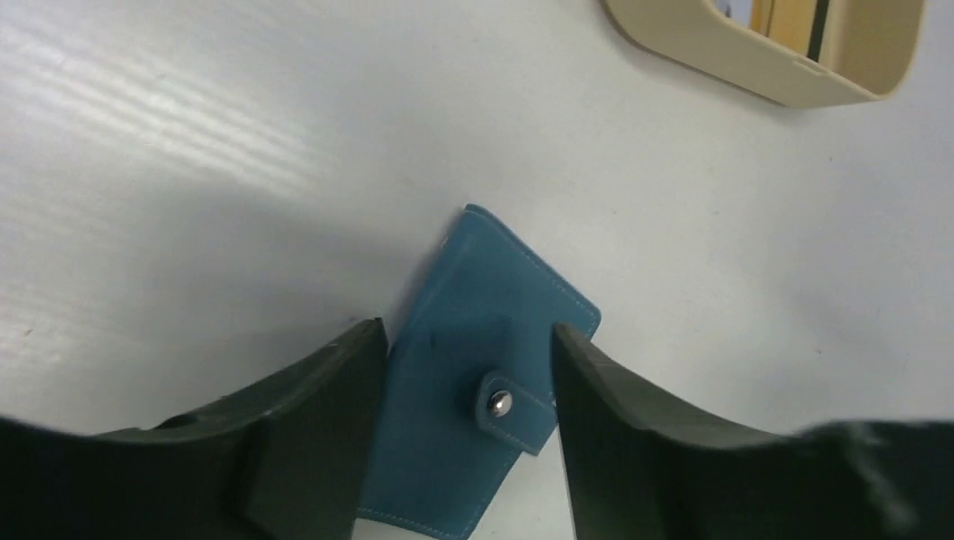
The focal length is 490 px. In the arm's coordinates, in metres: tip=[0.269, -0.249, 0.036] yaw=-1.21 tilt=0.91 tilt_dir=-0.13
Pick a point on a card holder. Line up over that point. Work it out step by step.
Card holder: pixel (468, 415)
Going straight down, the gripper lands at: (435, 316)
Error right in the image ≈ 0.012 m
Error up in the image ≈ -0.039 m
Image right, in the arm's axes = (cos(yaw), sin(yaw)) = (cos(-1.21), sin(-1.21)) = (0.353, -0.936)
Image up, in the arm's axes = (-sin(yaw), cos(yaw)) = (0.936, 0.353)
Move = error right × image right + error up × image up = 0.012 × (0.353, -0.936) + (-0.039) × (0.936, 0.353) = (-0.032, -0.025) m
Goal = tip + move = (0.269, -0.249) + (-0.032, -0.025) = (0.237, -0.274) m
Length of the move = √((-0.032)² + (-0.025)²) = 0.041 m
Lined up before the move (within 0.02 m)? 0.041 ≥ 0.02, so no
